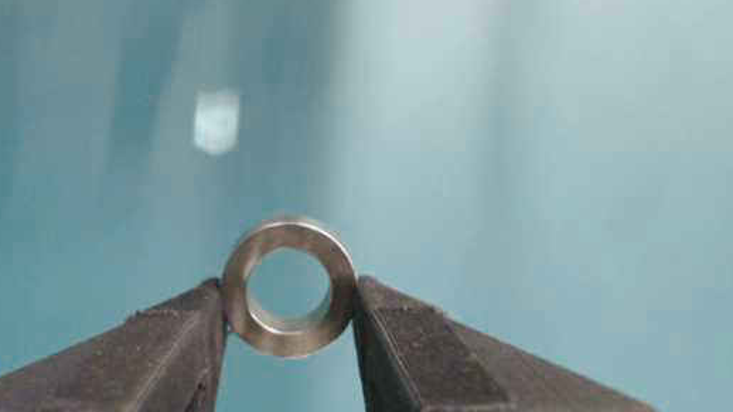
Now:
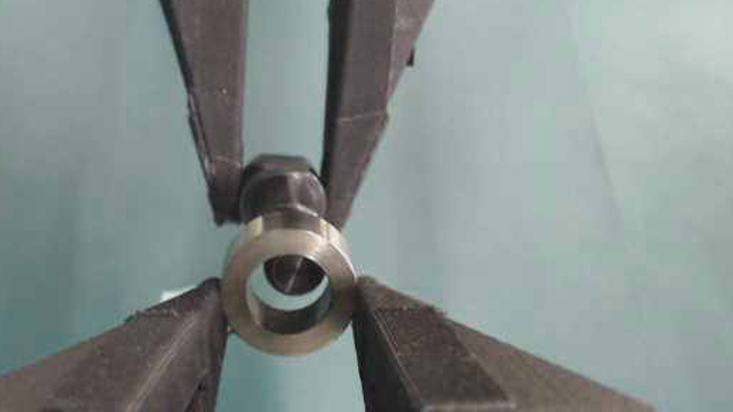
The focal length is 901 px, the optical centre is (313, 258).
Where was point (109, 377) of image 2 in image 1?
on the gripper
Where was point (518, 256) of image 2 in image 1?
out of view
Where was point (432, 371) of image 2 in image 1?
on the gripper
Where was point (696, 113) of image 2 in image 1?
out of view
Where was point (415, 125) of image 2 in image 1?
out of view
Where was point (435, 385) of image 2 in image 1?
on the gripper
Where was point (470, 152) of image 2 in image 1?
out of view
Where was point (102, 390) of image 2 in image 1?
on the gripper
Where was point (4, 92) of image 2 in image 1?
out of view
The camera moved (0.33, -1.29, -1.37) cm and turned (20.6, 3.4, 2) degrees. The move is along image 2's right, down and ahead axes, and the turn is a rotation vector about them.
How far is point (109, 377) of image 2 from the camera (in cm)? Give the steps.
Match in image 1: it moves with the camera, so can't triangulate
Depth by eye ≈ 9.6 cm
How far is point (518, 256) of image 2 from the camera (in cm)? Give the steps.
Match in image 1: out of view, so can't triangulate
Depth by eye ≈ 34.2 cm
